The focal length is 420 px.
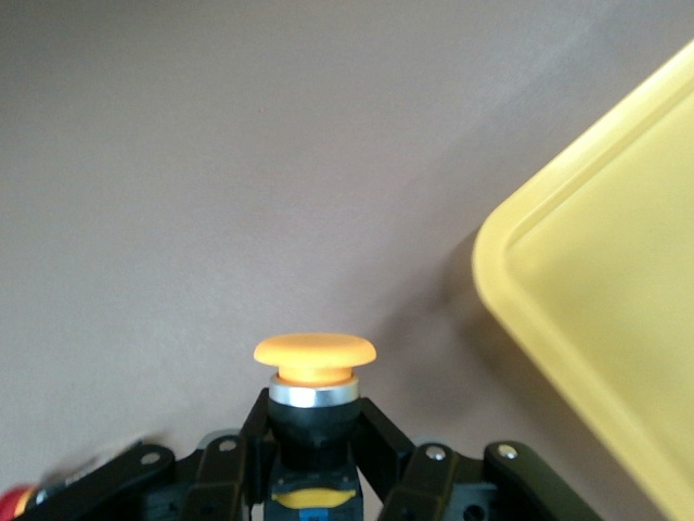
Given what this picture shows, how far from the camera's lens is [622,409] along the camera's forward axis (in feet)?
0.747

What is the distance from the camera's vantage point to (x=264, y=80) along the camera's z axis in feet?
0.819

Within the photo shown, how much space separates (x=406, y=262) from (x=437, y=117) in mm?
85

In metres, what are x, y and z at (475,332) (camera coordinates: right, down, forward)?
(0.071, 0.040, 0.237)

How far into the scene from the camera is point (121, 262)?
0.253 meters

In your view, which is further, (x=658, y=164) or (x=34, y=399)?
(x=34, y=399)

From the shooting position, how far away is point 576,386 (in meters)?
0.204

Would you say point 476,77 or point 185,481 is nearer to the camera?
point 185,481

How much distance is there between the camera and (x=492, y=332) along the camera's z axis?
23.6 cm

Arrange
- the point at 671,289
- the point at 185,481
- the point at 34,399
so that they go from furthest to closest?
the point at 34,399
the point at 671,289
the point at 185,481

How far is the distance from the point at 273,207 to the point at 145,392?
13.4 cm

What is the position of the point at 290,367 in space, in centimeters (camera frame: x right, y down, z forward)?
(-1.8, 3.2, 12.6)

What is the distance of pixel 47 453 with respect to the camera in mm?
252

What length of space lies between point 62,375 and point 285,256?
6.11 inches

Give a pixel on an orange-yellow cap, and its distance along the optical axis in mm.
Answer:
[316, 355], 124 mm

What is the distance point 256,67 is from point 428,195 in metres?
0.128

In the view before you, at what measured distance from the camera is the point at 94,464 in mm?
246

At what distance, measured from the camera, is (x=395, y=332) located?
24.0cm
